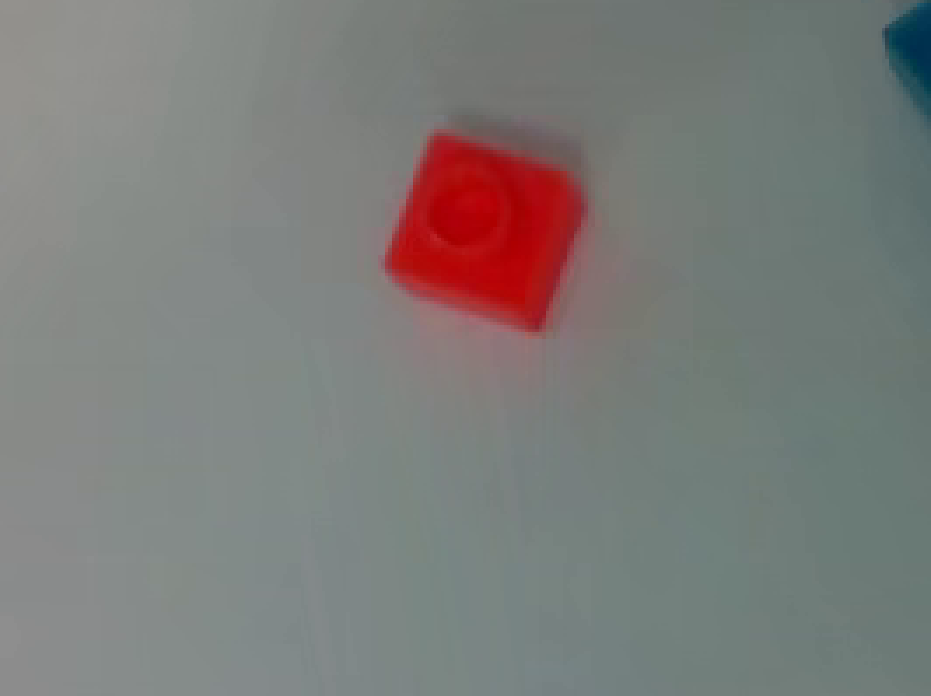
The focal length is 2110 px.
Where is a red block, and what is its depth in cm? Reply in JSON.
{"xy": [488, 225], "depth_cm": 22.0}
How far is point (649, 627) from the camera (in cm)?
22.0
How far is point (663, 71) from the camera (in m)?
0.230
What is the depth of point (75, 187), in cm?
23.6
